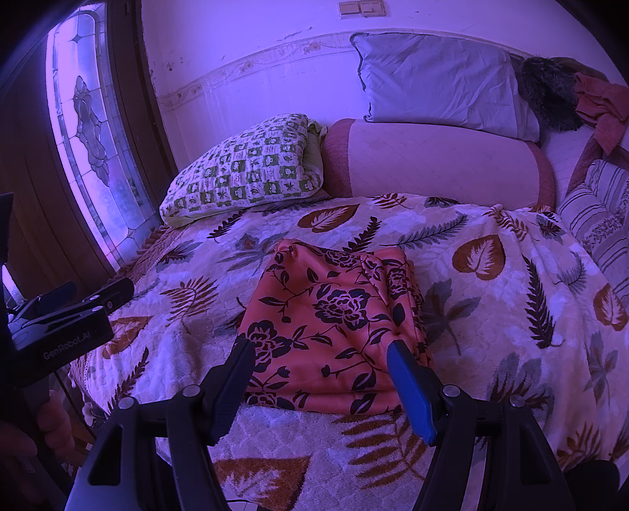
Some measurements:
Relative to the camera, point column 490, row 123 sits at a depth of 547 mm.
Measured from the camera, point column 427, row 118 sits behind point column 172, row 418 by 574 mm.
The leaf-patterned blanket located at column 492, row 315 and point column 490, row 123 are 655 mm apart.
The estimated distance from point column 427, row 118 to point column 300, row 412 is 828 mm.
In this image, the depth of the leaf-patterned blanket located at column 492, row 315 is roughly 290 mm.
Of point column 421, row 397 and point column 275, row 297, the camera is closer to point column 421, row 397.
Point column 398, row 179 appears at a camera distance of 644 mm.
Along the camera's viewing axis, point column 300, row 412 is 230 mm out.
